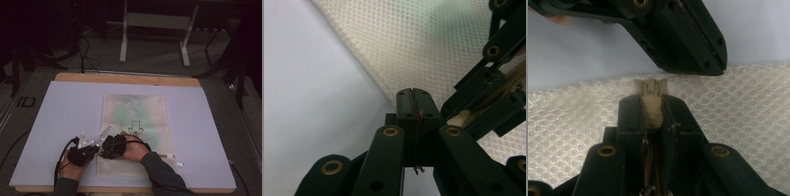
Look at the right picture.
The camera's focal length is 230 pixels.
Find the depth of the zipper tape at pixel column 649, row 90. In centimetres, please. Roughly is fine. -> 10
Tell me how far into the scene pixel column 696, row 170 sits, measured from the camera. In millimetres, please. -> 72
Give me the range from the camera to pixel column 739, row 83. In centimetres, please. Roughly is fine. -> 12
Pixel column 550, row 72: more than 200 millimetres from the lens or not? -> Nope
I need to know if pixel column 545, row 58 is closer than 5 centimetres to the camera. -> Nope
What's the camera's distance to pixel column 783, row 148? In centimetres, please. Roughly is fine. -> 12
